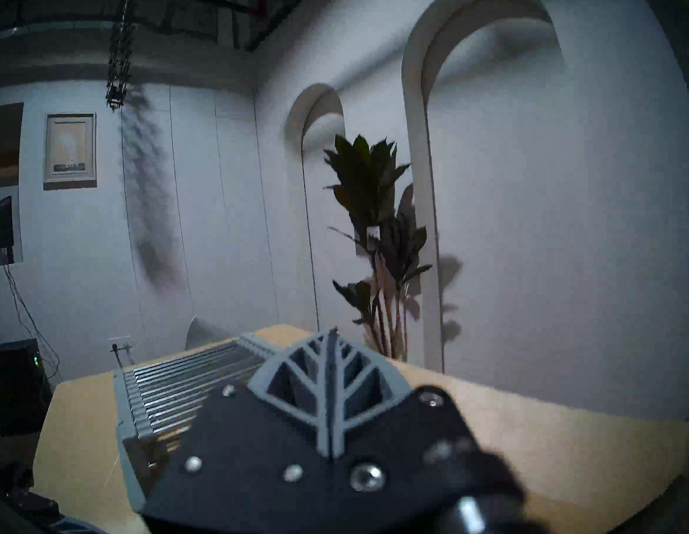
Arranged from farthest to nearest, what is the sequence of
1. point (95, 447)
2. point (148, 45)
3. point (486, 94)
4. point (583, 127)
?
point (148, 45)
point (486, 94)
point (583, 127)
point (95, 447)

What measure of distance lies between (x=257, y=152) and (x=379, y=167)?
67.66 inches

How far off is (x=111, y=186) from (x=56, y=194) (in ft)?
1.34

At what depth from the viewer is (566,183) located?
1.15 meters

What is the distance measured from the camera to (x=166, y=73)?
210.8cm

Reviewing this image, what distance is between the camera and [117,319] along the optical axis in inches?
77.07

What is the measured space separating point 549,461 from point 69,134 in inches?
114.74

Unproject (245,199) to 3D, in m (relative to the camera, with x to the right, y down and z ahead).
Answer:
(-0.928, -0.626, 2.617)

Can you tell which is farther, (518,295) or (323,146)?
(323,146)

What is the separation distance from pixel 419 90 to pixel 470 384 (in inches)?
65.77

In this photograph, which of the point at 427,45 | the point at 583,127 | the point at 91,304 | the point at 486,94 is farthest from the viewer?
the point at 91,304

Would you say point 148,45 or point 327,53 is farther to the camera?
point 148,45

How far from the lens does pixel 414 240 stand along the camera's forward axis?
1489mm

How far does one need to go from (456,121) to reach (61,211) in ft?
8.85

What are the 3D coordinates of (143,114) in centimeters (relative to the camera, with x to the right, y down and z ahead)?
(-163.8, -124.3, 202.3)

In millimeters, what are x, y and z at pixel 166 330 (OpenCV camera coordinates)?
(-1443, 525, 2186)

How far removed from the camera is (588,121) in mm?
914

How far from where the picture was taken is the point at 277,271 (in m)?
2.78

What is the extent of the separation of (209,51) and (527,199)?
2932mm

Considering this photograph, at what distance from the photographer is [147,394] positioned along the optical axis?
0.32 m

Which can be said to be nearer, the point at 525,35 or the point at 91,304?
the point at 525,35

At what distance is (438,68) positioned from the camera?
1.50 meters

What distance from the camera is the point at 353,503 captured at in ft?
0.17
